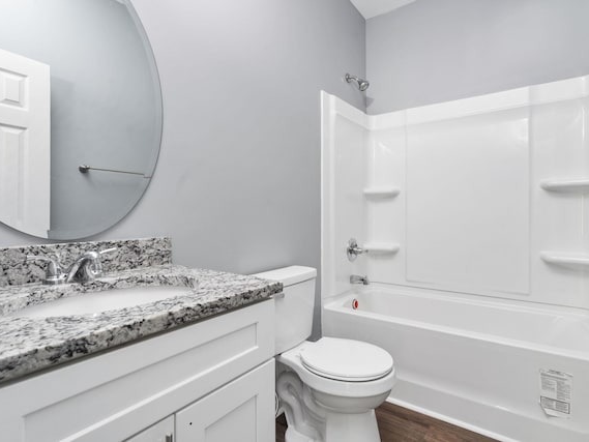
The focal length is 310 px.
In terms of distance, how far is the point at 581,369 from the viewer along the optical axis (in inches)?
50.4

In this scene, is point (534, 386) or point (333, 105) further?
point (333, 105)

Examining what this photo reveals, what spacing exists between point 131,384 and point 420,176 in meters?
2.21

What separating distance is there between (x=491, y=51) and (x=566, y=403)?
83.2 inches

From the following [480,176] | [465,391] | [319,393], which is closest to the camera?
[319,393]

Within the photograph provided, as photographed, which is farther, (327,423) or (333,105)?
(333,105)

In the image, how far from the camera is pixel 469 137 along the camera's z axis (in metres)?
2.11

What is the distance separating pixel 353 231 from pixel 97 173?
169 centimetres

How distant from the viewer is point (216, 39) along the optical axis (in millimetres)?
1413

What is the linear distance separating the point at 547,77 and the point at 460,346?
1747mm

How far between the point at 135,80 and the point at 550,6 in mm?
2431

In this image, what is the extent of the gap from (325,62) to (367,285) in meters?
1.65

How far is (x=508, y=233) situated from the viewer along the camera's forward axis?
6.43ft

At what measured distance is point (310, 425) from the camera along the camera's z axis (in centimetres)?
150

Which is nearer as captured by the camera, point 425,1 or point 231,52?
point 231,52

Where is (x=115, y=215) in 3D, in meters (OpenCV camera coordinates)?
(-0.61, -0.02, 1.10)

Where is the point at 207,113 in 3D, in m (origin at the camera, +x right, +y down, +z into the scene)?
(-0.38, -0.47, 1.38)

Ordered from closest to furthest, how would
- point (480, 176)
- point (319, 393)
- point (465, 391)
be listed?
point (319, 393) → point (465, 391) → point (480, 176)

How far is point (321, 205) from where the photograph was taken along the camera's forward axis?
206cm

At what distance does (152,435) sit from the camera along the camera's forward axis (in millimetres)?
650

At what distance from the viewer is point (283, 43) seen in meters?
1.78

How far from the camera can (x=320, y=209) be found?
2062 millimetres

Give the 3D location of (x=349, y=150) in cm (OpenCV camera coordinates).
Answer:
(41, -52, 230)
